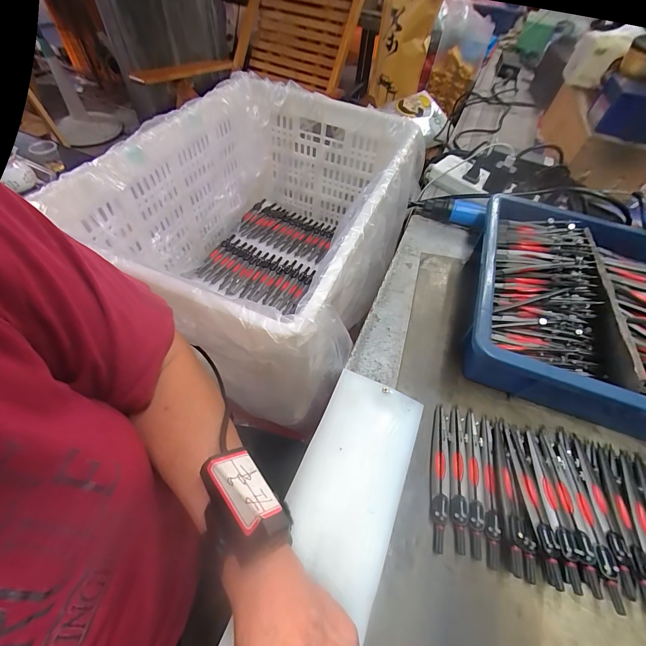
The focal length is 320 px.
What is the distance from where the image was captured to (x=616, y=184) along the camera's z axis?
0.577 meters

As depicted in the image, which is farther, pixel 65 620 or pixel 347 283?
pixel 347 283

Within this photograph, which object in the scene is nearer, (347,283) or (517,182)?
(347,283)

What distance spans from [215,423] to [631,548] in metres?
0.357

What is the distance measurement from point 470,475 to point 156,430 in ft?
0.916

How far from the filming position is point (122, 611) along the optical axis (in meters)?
0.215

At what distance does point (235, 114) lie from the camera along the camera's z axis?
1.882 ft

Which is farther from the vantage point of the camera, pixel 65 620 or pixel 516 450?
pixel 516 450

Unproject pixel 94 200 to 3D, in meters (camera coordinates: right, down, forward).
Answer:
(-0.290, -0.155, 0.412)

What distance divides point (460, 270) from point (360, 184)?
11.50 inches

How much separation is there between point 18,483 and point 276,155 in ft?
2.208

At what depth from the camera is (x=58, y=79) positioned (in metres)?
1.654

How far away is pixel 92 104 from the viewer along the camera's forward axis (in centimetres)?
185.4

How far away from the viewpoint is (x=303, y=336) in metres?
0.279

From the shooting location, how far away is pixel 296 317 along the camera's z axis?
28.6 centimetres

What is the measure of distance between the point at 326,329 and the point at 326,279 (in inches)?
1.98

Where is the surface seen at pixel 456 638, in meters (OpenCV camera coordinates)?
(0.102, 0.240, 0.247)

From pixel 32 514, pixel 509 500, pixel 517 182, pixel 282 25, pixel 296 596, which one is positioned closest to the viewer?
pixel 32 514

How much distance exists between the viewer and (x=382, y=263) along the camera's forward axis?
493mm

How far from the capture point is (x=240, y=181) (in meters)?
0.645

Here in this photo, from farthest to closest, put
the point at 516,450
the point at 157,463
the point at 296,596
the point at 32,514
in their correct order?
1. the point at 516,450
2. the point at 157,463
3. the point at 296,596
4. the point at 32,514

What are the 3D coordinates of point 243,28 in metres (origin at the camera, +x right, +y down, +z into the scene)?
(-0.345, -1.284, 1.417)

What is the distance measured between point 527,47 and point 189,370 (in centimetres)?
132.3
